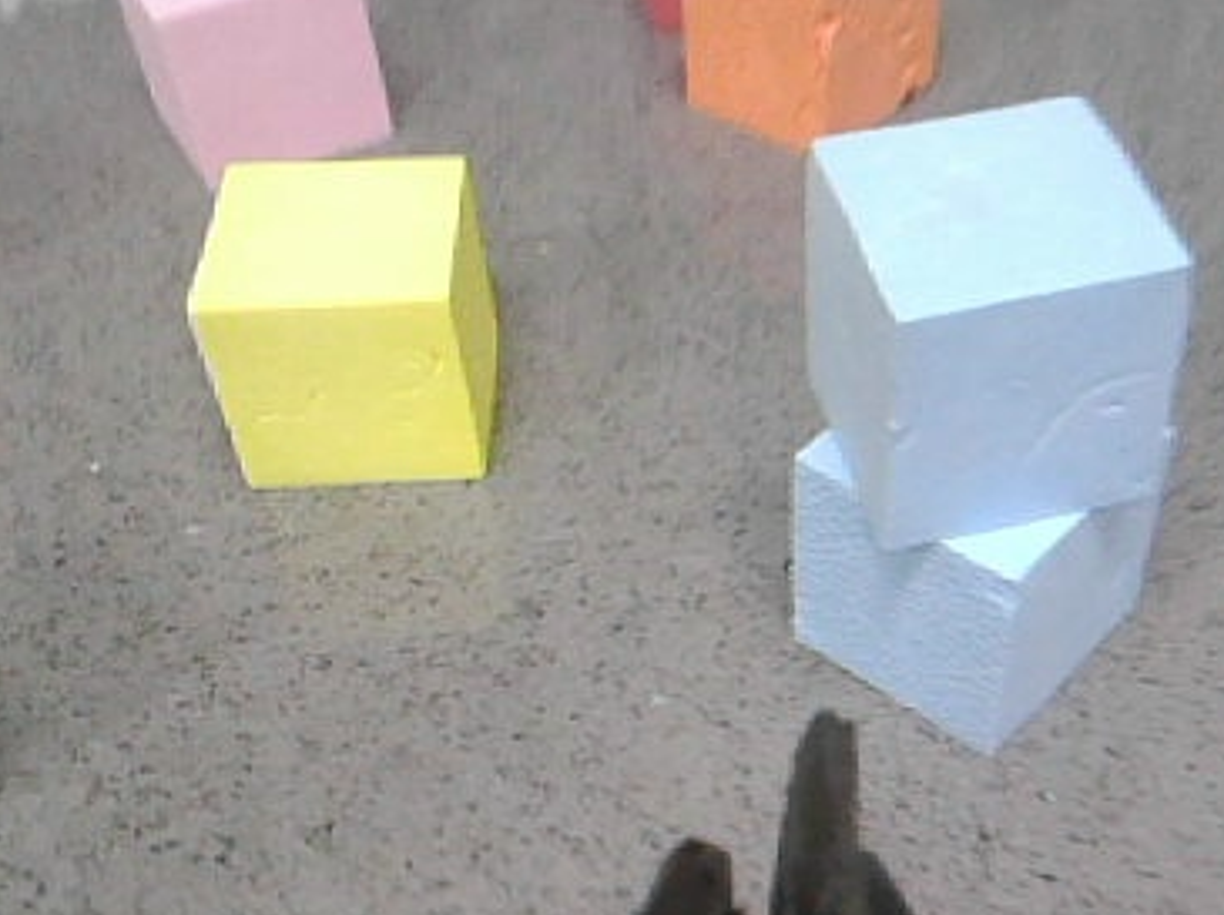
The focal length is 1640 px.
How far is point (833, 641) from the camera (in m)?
0.388
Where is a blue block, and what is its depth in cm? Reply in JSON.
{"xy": [994, 256], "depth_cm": 30.3}
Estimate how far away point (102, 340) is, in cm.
48.0
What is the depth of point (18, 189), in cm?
53.4
